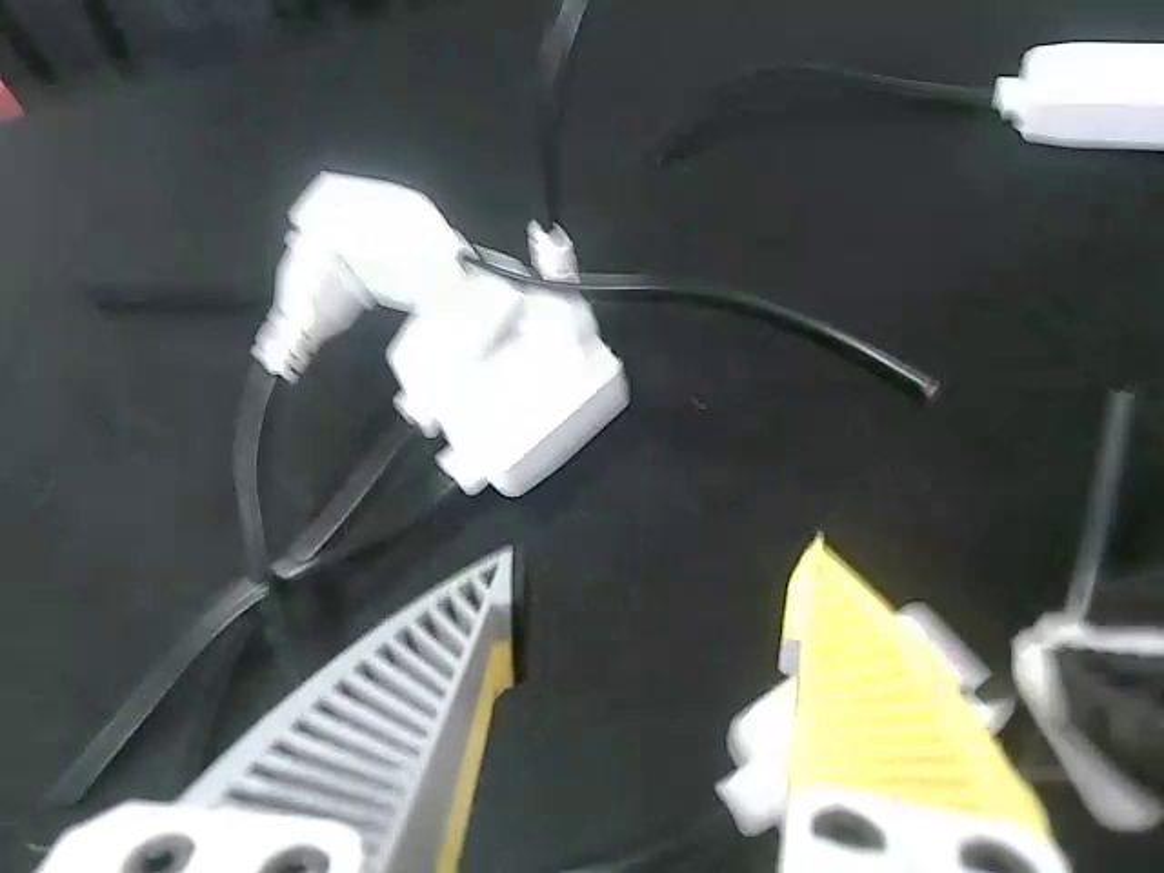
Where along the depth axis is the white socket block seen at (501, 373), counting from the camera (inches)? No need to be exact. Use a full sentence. The camera sees the white socket block seen at (501, 373) at a depth of 9 inches.
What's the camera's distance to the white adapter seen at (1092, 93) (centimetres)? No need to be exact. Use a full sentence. In camera coordinates, the white adapter seen at (1092, 93) has a depth of 27 centimetres.
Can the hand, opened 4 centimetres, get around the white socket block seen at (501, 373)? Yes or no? no
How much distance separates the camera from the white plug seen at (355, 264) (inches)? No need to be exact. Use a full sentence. Seen from the camera, the white plug seen at (355, 264) lies at a depth of 10 inches.
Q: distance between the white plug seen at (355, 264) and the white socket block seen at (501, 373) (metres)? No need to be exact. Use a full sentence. The direct distance between the white plug seen at (355, 264) and the white socket block seen at (501, 373) works out to 0.05 metres.
